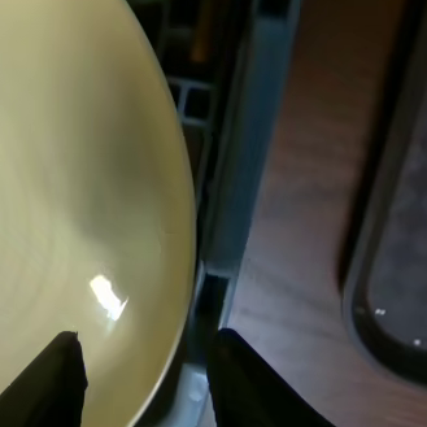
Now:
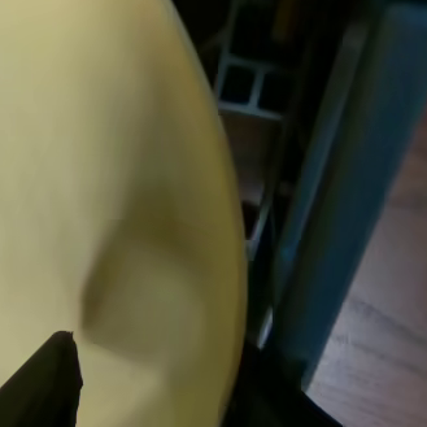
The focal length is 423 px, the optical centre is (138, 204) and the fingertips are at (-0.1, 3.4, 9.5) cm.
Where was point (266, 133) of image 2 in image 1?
[195, 137]
